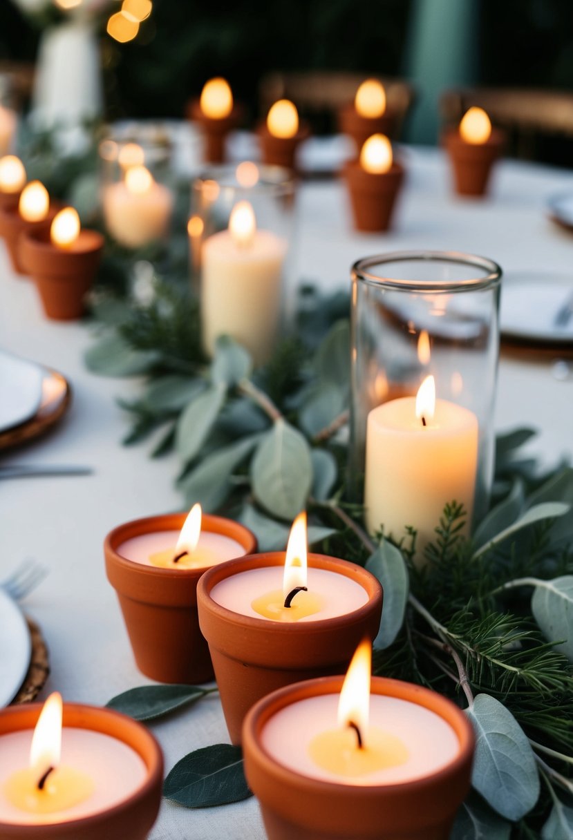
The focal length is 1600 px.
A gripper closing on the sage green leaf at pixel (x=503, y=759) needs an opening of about 3 centimetres.
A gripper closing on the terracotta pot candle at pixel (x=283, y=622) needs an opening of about 9 centimetres.
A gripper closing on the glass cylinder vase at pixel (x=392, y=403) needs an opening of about 9 centimetres.
